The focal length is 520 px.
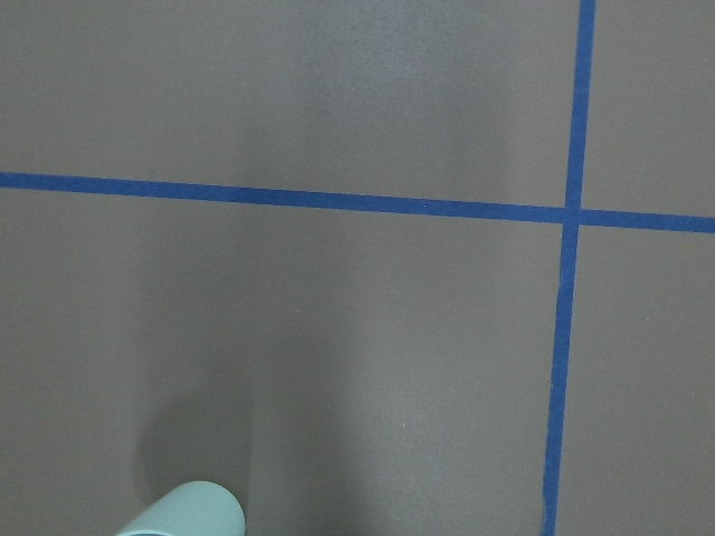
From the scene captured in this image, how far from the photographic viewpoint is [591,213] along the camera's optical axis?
328 millimetres

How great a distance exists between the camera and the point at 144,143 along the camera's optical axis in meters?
0.331

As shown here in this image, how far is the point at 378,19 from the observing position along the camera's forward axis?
32.7 centimetres

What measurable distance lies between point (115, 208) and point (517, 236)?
25.9 centimetres

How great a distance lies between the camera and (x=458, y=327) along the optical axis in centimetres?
33.1

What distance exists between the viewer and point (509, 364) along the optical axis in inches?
13.03

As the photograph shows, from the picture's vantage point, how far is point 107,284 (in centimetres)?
33.3

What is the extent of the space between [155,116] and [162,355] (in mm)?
154

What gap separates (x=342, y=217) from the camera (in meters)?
0.330

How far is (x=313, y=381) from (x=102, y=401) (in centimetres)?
13.8

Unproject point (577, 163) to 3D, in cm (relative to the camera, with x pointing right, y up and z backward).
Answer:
(13.9, 6.5, -32.7)

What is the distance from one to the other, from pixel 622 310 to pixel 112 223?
0.333 meters

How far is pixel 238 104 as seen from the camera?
0.330m

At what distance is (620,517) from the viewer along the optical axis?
33.3 cm

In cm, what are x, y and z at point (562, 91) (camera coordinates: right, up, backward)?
(13.0, 11.1, -32.7)

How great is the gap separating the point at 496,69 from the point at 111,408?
33.0cm

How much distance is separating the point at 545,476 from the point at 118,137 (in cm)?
35.1

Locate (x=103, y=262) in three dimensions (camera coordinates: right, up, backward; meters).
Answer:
(-0.165, 0.002, -0.333)
